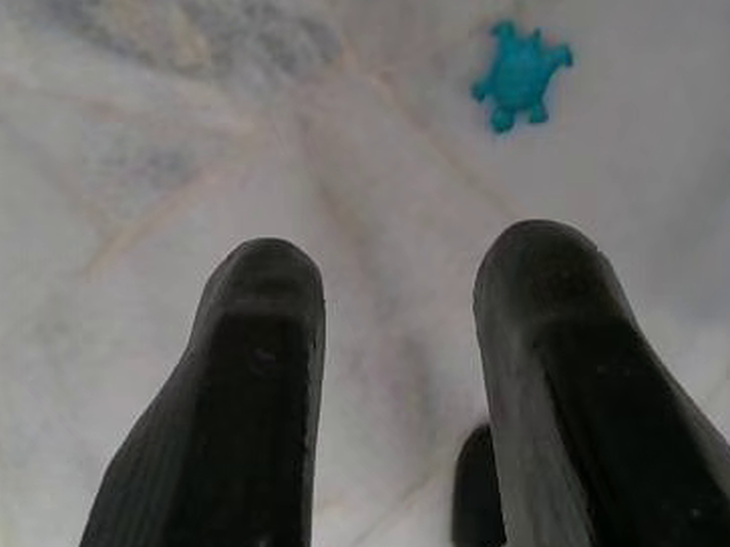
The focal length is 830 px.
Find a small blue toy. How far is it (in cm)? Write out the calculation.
Position in the image: (519, 71)
Endpoints: (492, 131), (540, 29)
Apparent size = sqrt((540 - 492)**2 + (131 - 29)**2) = 113 px
Real size ~ 9.4 cm
Distance = focal length * real size / apparent size = 830 * 9.4 / 113 = 69.0 cm
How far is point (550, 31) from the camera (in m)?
0.69
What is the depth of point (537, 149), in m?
0.68
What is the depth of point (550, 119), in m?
0.68
